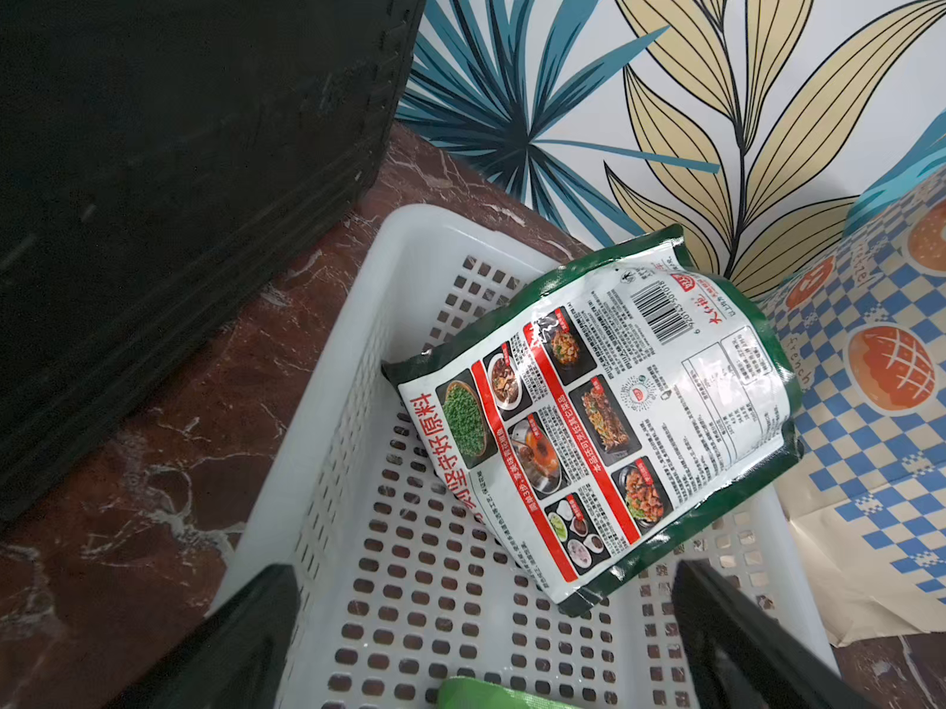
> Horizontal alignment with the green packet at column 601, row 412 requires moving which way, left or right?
right
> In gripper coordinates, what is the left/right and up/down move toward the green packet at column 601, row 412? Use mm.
right 68; down 45
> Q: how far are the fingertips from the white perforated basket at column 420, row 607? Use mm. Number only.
145
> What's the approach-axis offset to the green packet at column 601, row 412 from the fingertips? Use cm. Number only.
12.8
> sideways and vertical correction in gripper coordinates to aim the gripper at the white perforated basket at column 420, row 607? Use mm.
left 34; down 122
